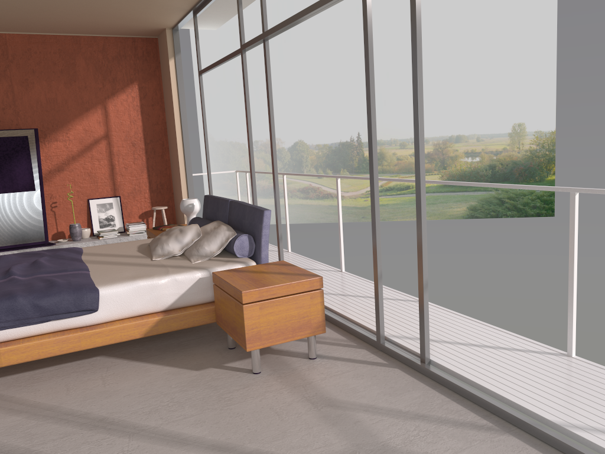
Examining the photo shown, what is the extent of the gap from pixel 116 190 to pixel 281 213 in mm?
17397

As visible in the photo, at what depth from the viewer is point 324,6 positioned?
3695 mm

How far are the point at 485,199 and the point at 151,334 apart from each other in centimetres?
2145

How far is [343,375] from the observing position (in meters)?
3.25

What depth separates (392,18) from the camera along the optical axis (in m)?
22.6

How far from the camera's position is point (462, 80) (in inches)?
881

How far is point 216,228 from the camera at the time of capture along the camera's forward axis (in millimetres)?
4360

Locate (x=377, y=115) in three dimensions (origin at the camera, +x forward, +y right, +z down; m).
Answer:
(23.43, 3.37, -4.98)

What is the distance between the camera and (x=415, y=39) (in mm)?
2914

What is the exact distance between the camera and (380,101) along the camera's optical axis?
917 inches

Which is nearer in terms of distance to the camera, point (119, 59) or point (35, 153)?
point (35, 153)

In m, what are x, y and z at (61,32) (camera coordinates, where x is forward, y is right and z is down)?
(7.29, -3.36, -2.70)

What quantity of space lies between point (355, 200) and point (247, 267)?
2074 cm

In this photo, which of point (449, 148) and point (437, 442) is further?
point (449, 148)

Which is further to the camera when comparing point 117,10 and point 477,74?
point 477,74

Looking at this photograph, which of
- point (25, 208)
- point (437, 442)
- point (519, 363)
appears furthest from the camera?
point (25, 208)

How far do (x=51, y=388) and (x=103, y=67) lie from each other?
5.61 m

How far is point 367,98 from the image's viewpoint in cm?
334

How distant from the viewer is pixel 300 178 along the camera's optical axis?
24705 millimetres

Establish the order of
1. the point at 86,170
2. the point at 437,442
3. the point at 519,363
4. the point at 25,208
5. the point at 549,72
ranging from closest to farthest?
the point at 437,442 < the point at 519,363 < the point at 25,208 < the point at 86,170 < the point at 549,72

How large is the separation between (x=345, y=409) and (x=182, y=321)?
1.43 metres

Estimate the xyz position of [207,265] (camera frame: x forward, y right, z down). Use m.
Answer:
(3.93, -0.72, 0.29)

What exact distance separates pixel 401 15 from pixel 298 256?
1919 cm
